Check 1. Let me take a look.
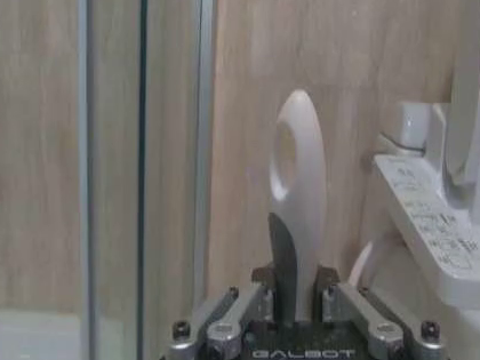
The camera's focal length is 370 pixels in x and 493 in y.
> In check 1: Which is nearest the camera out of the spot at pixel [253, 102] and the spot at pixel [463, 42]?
the spot at pixel [463, 42]
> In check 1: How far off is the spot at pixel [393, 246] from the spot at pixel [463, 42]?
0.274 m
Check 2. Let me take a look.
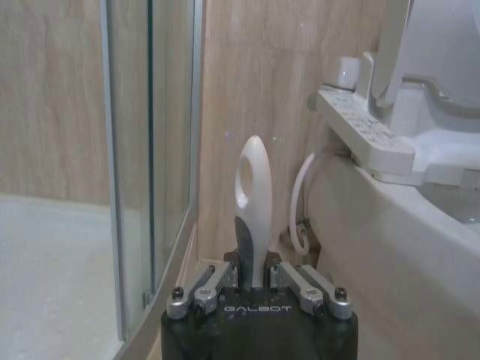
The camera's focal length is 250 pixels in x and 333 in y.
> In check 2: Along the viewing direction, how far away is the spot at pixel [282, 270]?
0.155 m
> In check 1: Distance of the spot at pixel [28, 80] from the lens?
0.892 m
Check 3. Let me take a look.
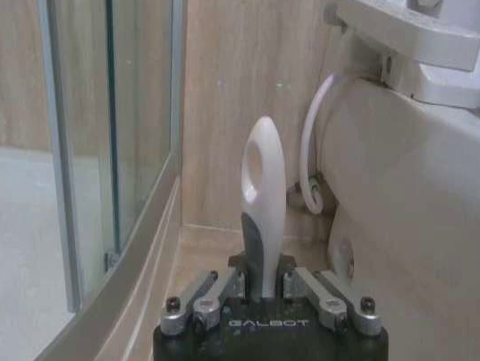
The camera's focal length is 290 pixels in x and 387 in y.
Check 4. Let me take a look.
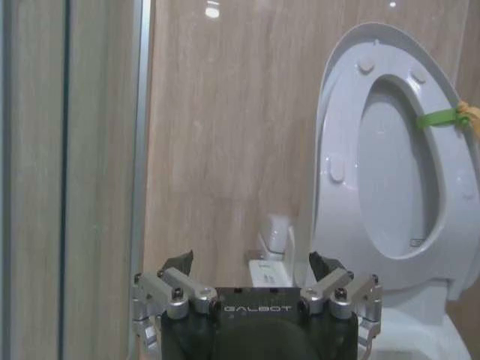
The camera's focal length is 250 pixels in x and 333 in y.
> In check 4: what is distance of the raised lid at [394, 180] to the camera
0.565 m
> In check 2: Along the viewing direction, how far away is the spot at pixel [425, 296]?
0.361 m
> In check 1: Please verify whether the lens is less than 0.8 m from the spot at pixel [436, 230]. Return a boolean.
true
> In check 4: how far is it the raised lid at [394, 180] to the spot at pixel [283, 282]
0.312 m
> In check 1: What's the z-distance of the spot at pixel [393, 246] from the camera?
0.630 m
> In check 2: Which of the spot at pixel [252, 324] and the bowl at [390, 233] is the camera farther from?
the bowl at [390, 233]
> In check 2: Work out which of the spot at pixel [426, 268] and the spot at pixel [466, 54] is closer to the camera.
the spot at pixel [426, 268]
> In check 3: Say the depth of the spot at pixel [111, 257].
0.439 m
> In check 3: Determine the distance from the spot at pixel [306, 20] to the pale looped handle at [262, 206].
0.676 m
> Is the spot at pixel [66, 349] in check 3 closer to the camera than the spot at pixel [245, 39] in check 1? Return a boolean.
true
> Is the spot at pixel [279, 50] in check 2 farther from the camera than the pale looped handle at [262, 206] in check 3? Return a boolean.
true
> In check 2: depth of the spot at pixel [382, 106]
0.486 m
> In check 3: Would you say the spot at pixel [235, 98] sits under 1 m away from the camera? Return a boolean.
true
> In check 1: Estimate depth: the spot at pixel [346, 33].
0.802 m
